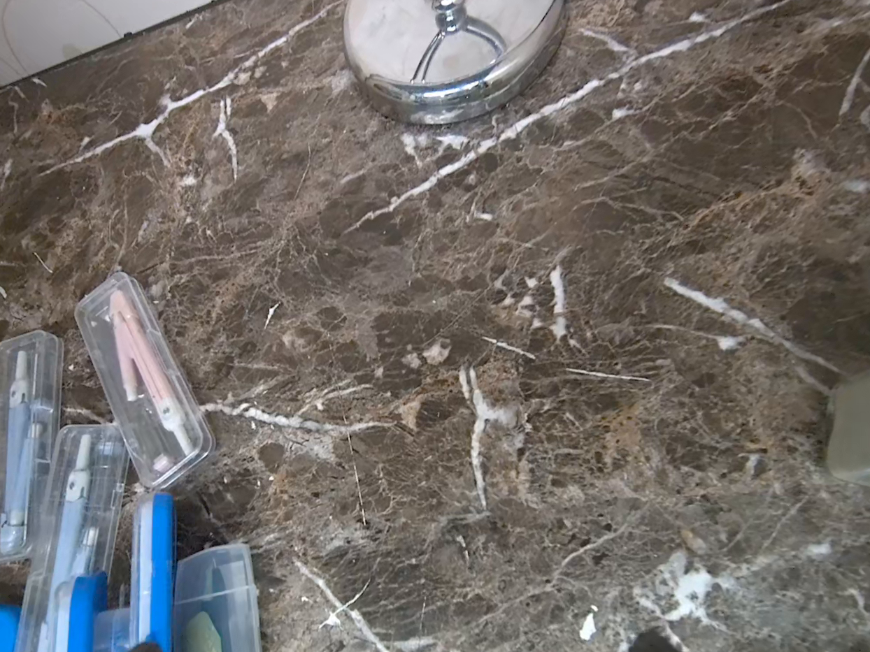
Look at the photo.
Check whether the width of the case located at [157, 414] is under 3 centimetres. No
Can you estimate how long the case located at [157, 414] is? Estimated 13.7 centimetres.
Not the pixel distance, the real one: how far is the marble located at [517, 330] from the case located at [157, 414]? ~21.8 centimetres
